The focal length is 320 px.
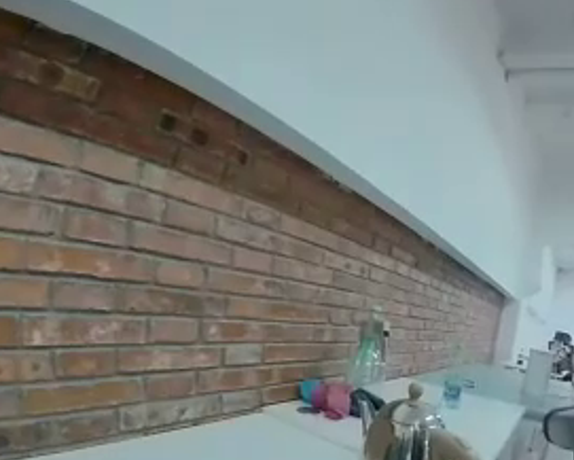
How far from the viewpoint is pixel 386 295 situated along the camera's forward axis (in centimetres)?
126.8

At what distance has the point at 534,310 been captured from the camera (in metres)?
2.905

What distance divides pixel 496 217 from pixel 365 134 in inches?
59.41

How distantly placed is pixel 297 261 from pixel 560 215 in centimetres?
328.2

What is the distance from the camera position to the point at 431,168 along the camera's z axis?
1236 mm

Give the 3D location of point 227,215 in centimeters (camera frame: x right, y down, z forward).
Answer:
(-13.7, -3.6, 83.3)

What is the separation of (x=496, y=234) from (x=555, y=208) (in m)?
1.649

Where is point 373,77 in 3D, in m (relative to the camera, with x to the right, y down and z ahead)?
(0.221, -0.467, 0.976)

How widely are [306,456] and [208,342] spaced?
34.5 cm

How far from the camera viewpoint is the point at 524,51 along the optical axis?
1.699 m

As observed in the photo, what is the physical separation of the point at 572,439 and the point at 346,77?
95.3 centimetres

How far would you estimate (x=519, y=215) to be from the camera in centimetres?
244.2

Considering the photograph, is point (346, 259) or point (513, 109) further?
point (513, 109)

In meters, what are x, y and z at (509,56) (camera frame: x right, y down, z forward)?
(1.257, -1.254, 1.769)

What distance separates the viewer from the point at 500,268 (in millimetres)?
2052

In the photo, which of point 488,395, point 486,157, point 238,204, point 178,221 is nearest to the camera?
point 178,221

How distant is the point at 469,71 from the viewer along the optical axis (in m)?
1.491

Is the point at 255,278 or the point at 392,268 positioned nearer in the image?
the point at 255,278

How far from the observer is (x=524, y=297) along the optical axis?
2.687 meters

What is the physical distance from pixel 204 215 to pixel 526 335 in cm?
358.0

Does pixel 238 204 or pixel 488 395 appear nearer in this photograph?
pixel 238 204

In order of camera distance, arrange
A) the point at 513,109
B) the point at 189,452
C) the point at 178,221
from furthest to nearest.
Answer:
the point at 513,109 > the point at 178,221 > the point at 189,452

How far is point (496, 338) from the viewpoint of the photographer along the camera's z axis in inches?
102.81
